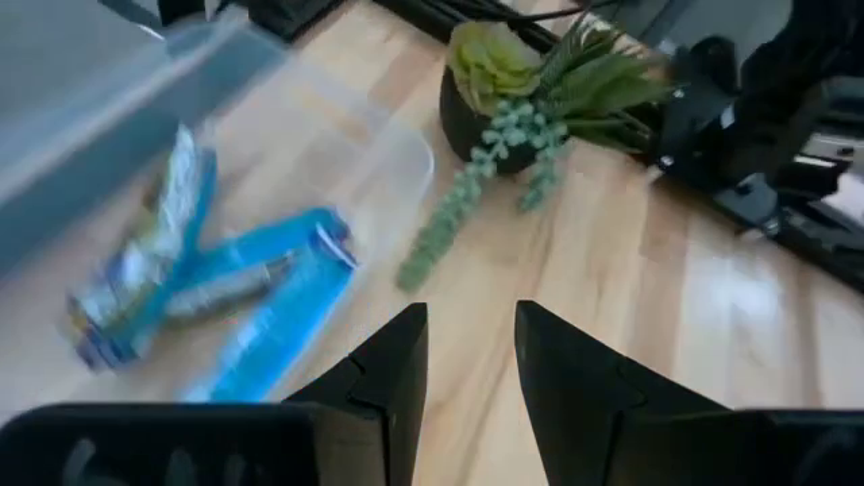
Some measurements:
> How far does the hand need to go straight ahead to be even with the blue granola bars at (218, 289)? (Unit: cm)
Estimated 10.1 cm.
> Before grasping the blue granola bars at (218, 289), should you move the gripper right? Return a boolean.
false
